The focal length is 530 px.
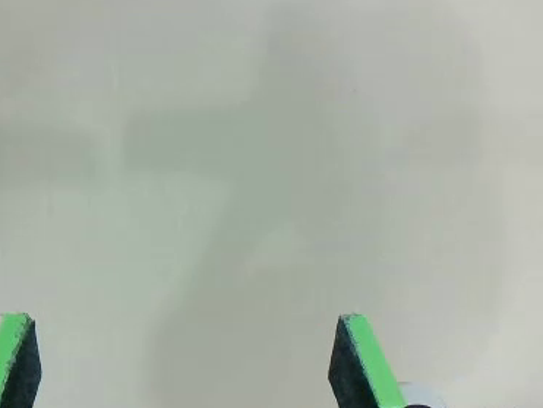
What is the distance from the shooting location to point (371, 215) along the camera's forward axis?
1.041 ft

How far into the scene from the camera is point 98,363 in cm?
28.4

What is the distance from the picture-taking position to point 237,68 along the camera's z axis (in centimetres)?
29.3

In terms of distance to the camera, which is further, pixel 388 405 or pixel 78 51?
pixel 78 51

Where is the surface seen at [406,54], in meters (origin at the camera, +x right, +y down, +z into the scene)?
(0.086, -0.092, 0.317)

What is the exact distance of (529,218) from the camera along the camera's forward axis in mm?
347

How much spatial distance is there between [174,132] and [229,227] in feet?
0.201

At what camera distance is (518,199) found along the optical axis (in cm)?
34.4

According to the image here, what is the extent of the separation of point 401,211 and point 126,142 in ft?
0.556

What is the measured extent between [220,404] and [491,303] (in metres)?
0.193

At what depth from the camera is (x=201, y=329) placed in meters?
0.296

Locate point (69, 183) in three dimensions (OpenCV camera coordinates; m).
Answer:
(-0.111, -0.011, 0.278)

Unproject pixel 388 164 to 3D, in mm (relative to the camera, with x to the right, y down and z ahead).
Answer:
(72, -23, 318)

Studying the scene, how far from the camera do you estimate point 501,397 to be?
34.9 centimetres

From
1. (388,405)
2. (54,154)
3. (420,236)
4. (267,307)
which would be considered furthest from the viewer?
(420,236)

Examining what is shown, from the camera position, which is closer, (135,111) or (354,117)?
(135,111)

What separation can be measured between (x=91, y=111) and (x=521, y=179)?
0.285 m

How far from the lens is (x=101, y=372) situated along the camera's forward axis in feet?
0.934

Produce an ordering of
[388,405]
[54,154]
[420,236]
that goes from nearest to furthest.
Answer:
[388,405] < [54,154] < [420,236]

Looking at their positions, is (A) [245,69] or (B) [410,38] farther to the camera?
(B) [410,38]

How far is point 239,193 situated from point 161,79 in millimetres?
78

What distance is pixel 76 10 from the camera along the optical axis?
10.87 inches

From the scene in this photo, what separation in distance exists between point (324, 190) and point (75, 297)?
155 millimetres
